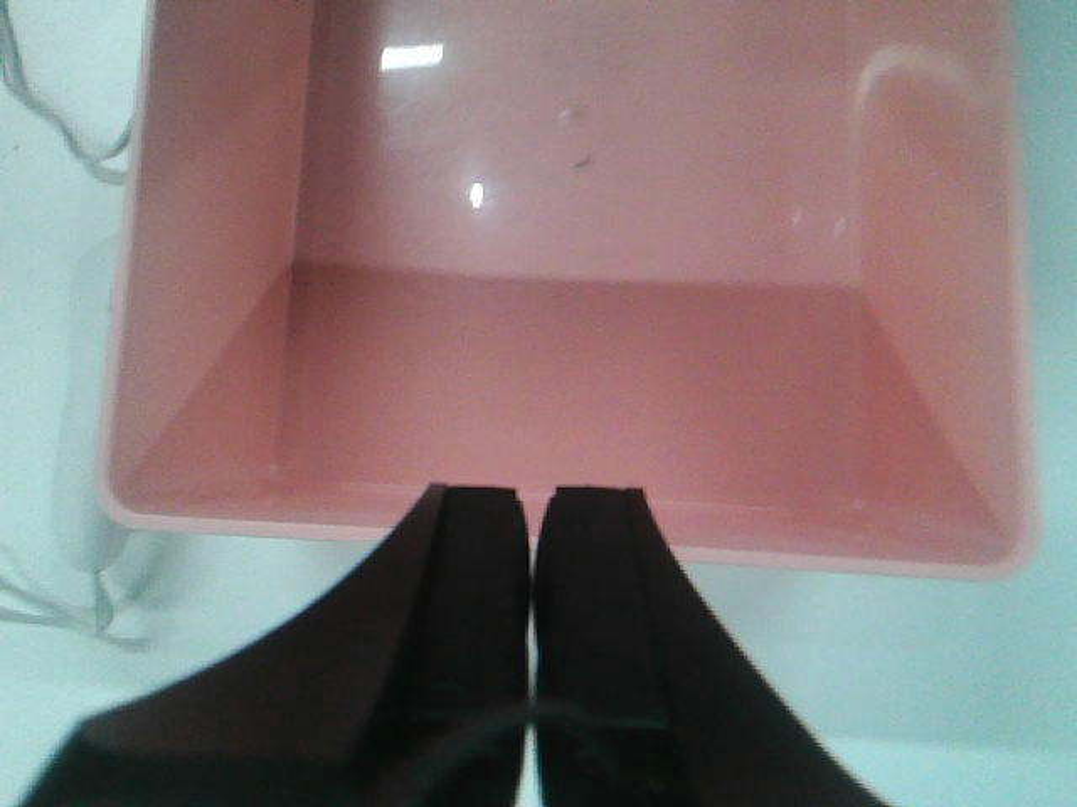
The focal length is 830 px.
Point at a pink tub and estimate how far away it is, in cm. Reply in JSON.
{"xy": [685, 251], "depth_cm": 32.3}
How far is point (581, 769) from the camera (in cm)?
7.0
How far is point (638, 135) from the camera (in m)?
0.329
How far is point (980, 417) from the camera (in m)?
0.248
